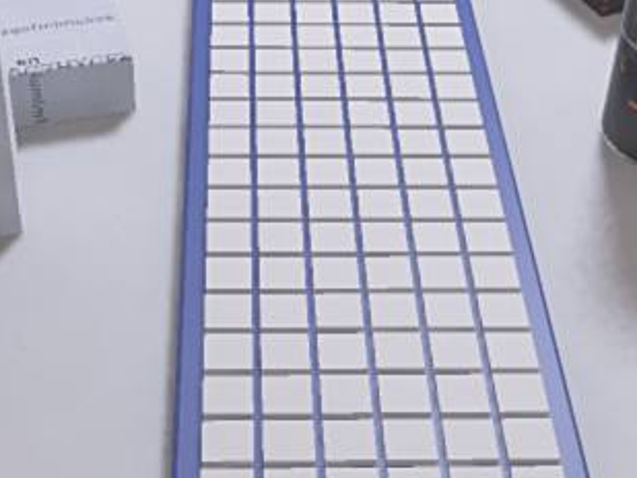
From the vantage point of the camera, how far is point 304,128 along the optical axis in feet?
1.822

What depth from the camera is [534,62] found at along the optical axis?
2.045 ft

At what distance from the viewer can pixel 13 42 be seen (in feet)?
1.871

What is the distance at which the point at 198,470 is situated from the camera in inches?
16.76

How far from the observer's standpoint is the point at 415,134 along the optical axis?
552 millimetres

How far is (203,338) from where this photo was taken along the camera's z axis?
46.7 centimetres

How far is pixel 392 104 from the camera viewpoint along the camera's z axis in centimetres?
57.2

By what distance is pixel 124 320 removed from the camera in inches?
19.36
